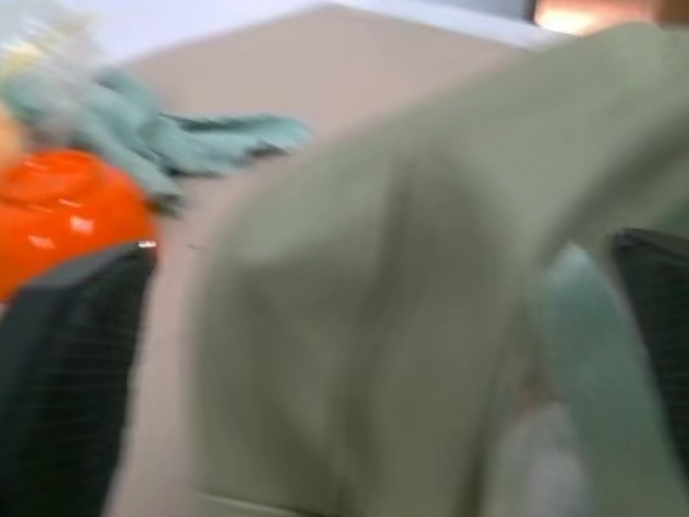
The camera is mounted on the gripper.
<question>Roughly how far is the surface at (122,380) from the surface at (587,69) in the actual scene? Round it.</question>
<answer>About 5 in.</answer>
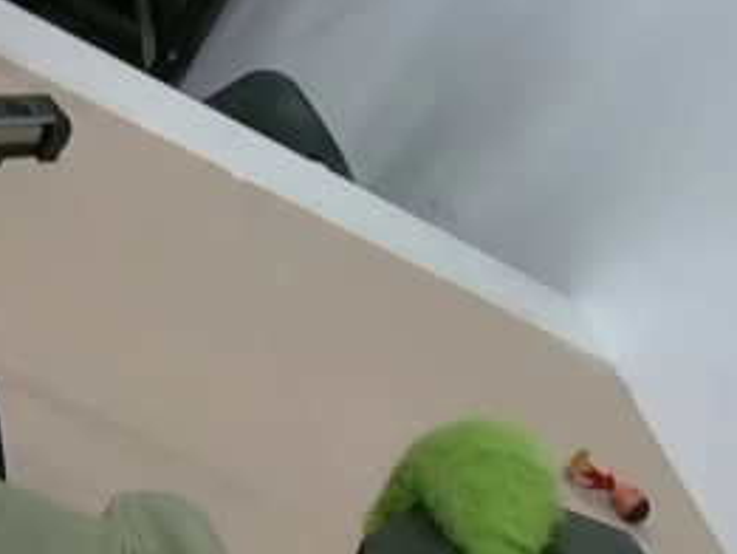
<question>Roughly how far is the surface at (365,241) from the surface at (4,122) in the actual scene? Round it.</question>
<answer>About 23 in.</answer>
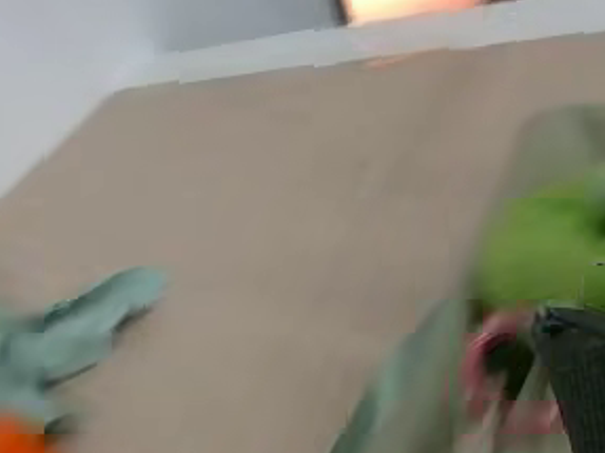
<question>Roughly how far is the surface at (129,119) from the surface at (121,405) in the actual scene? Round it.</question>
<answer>About 16 in.</answer>
